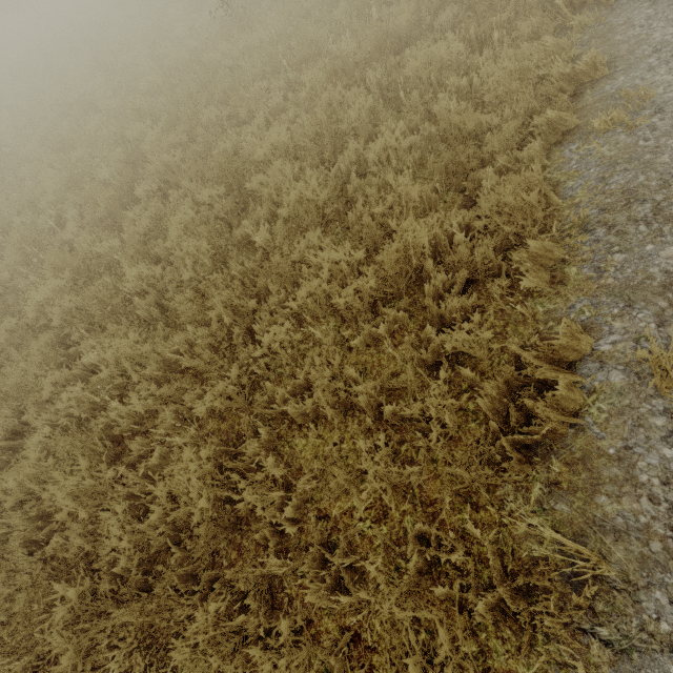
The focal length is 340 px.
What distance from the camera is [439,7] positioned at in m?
5.88

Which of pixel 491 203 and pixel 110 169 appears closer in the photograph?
pixel 491 203

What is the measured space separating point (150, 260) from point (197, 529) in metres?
4.11

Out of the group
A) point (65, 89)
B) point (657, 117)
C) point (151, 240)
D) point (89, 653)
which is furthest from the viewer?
point (65, 89)

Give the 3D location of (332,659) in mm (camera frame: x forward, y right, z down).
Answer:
(2121, -23, 2038)

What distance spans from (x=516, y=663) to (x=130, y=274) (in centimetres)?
535

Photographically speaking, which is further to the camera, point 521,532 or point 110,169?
point 110,169

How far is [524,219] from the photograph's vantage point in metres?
3.20

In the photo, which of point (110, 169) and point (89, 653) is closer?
point (89, 653)

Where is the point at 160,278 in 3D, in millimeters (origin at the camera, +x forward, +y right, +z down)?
(4770, -2497, -827)

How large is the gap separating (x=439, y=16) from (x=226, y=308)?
6108mm

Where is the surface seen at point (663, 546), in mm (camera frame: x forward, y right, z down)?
(1726, 1674, 1076)

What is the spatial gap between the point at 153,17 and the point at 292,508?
20.6 m

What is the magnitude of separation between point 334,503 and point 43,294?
528 centimetres

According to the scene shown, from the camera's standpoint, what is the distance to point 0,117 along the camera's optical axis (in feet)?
43.4

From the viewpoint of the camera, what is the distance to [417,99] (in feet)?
15.3

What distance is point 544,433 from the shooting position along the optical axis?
233 cm

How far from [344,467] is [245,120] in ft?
22.0

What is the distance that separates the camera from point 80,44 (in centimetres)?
1736

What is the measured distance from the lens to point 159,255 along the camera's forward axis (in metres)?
5.24

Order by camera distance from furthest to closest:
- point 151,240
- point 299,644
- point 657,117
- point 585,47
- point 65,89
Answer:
point 65,89, point 151,240, point 585,47, point 657,117, point 299,644

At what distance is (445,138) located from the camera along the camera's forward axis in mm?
4516

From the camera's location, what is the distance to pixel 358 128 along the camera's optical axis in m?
4.86
